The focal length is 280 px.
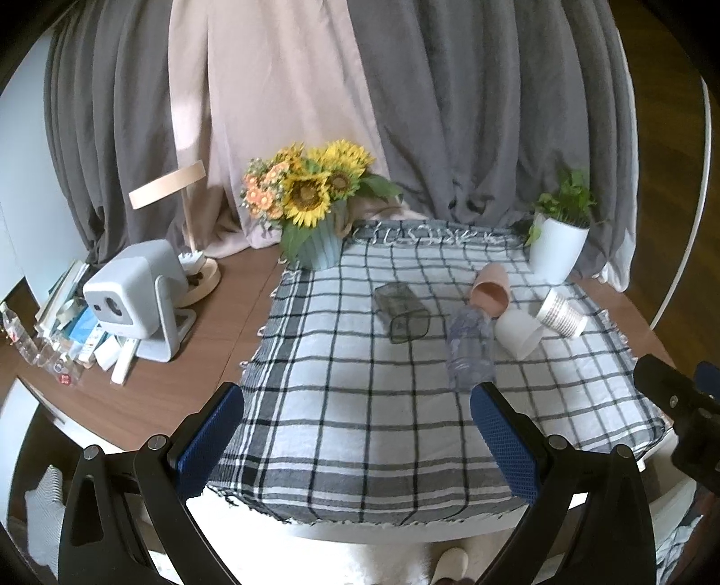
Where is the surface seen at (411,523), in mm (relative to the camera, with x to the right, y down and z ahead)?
(63, 254, 246)

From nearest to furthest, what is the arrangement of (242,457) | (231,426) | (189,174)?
(231,426), (242,457), (189,174)

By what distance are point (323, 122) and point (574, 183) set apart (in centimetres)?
58.4

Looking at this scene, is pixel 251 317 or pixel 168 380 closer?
pixel 168 380

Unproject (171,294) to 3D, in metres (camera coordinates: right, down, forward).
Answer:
(-0.323, -0.019, 0.406)

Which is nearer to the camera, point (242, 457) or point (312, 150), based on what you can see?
point (242, 457)

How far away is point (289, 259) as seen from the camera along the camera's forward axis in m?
0.496

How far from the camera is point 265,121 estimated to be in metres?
0.492

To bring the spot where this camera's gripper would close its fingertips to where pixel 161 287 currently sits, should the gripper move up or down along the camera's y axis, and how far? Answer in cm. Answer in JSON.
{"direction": "up", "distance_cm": 6.5}

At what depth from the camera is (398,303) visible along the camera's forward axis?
41.3cm

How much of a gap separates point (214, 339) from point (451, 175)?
2.052ft

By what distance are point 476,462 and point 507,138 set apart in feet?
2.006

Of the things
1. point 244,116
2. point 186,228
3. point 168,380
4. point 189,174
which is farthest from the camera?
point 186,228

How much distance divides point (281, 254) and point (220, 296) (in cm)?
20.3

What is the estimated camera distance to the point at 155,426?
0.309m

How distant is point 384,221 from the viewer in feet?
2.234

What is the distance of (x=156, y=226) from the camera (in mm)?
668

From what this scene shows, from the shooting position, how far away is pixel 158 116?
1.542 feet

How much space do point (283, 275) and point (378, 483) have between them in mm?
467

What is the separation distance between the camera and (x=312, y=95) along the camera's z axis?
0.475 meters

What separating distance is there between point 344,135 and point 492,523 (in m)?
0.764

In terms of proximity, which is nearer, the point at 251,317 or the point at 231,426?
the point at 231,426

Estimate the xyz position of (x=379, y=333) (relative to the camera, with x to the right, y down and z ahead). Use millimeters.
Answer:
(36, 44, 445)

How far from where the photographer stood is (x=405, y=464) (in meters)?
0.276

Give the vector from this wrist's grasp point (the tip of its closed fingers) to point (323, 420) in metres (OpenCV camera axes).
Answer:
(-0.042, 0.110, 0.198)

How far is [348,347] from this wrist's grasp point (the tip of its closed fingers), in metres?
0.296

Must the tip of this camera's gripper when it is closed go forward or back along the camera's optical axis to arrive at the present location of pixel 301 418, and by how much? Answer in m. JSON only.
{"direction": "forward", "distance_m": 0.200}
